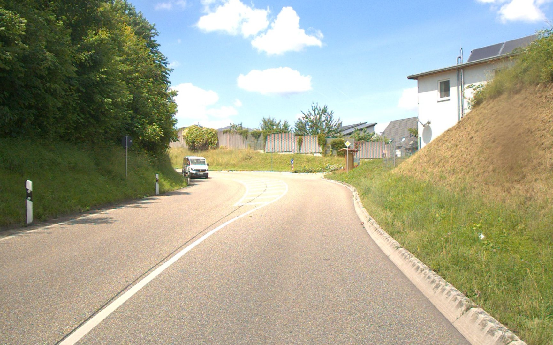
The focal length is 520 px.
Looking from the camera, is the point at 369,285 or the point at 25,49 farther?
the point at 25,49

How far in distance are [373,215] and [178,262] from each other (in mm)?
7820

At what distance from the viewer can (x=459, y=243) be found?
760 cm

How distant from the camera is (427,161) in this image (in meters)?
19.4

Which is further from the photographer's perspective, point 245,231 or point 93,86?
point 93,86

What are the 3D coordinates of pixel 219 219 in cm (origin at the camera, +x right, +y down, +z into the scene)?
(-159, 125, 1443)

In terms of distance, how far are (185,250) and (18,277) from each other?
2.84 meters

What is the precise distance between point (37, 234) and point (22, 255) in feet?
8.46

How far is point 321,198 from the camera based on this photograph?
2393 cm

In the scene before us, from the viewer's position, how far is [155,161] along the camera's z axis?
3719 cm

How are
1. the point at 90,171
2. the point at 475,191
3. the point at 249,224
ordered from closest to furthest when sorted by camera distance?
the point at 475,191 < the point at 249,224 < the point at 90,171

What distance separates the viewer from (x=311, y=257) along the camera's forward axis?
28.5ft

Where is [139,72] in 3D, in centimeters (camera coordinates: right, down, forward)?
(-1036, -718, 3909)

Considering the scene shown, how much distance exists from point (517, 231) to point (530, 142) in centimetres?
504

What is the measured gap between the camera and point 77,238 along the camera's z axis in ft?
33.9

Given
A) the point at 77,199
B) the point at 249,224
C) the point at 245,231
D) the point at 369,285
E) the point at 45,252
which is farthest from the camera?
the point at 77,199

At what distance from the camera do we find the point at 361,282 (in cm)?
697

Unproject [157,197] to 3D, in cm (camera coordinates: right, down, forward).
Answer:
(-551, 111, 2407)

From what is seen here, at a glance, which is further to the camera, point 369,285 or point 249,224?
point 249,224

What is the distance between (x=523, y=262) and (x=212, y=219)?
935cm

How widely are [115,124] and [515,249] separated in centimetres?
2514

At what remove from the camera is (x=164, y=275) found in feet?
23.3

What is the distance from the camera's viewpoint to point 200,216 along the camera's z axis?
15306 millimetres
